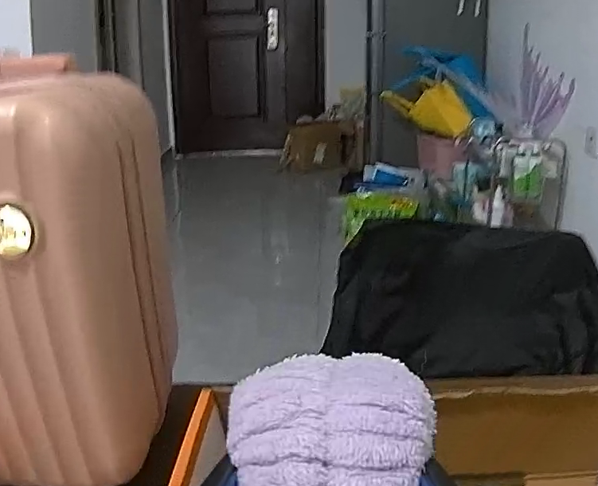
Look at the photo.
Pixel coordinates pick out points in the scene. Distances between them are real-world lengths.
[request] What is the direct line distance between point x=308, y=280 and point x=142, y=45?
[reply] 7.1 ft
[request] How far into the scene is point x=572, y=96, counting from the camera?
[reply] 5.6 ft
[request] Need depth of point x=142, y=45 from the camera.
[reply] 12.2 ft
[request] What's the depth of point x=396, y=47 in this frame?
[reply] 8.7 ft
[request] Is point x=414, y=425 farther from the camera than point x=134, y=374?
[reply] no
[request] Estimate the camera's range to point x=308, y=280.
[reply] 8.4 ft
